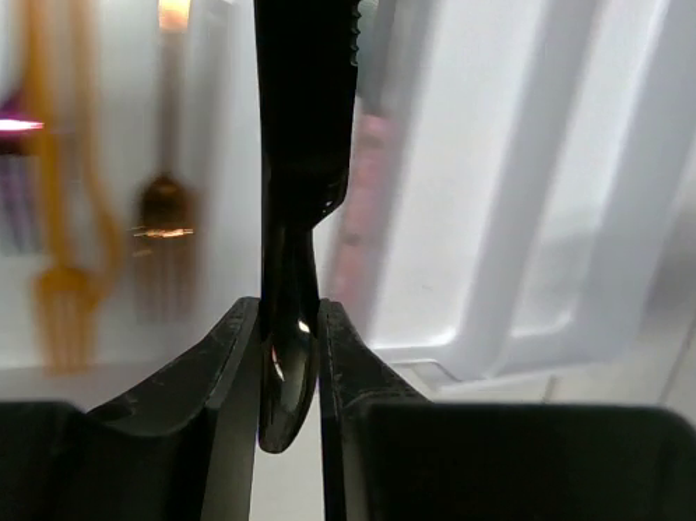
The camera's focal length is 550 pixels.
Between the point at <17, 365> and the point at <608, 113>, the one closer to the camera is the point at <17, 365>.
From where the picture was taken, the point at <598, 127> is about 12.5 inches away.
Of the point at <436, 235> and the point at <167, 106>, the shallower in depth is the point at <167, 106>.
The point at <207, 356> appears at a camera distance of 3.9 inches.
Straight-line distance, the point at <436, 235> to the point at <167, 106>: 6.0 inches.
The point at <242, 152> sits 9.1 inches from the camera.
